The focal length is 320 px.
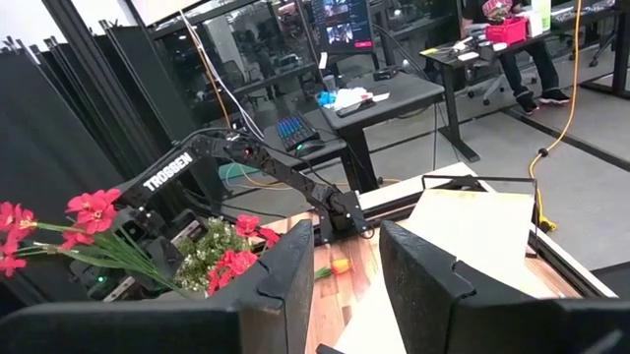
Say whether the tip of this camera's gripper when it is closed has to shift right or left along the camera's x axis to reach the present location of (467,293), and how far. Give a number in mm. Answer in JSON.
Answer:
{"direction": "right", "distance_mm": 17}

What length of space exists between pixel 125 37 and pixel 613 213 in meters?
3.569

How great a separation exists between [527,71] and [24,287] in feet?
15.178

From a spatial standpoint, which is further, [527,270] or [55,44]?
[55,44]

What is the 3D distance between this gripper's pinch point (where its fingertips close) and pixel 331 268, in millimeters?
692

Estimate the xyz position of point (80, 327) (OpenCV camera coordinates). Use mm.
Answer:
(-27, 17, 36)

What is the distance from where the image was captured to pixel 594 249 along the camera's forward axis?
1601mm

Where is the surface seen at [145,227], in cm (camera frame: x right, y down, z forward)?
(-27.4, 7.9, 49.3)

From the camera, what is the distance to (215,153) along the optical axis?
24.00 inches

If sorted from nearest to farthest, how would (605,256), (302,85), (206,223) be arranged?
1. (206,223)
2. (605,256)
3. (302,85)

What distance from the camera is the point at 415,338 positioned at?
7.6 cm

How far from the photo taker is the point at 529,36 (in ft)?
7.248

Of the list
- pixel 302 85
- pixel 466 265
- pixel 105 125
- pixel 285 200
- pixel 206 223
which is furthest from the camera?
pixel 302 85

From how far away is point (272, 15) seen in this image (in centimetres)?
334.6

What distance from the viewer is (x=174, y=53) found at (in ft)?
10.998

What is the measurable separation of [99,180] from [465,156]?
292.3 centimetres

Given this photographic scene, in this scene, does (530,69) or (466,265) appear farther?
(530,69)

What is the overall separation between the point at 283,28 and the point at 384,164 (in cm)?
182.2

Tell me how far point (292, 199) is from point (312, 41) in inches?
63.61

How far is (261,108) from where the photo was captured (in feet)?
11.742

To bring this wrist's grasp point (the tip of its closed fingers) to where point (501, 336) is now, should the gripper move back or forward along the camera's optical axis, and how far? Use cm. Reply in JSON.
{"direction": "back", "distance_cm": 6.3}

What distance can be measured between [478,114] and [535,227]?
2.979 meters

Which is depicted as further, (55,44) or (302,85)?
(302,85)

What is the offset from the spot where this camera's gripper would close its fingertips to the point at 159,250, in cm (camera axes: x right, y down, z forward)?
(-25.2, 9.1, 36.6)

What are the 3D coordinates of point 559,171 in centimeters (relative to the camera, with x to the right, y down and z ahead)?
(165.6, -3.9, 219.0)

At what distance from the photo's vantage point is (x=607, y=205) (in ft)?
5.948

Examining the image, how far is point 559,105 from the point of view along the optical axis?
9.750 feet
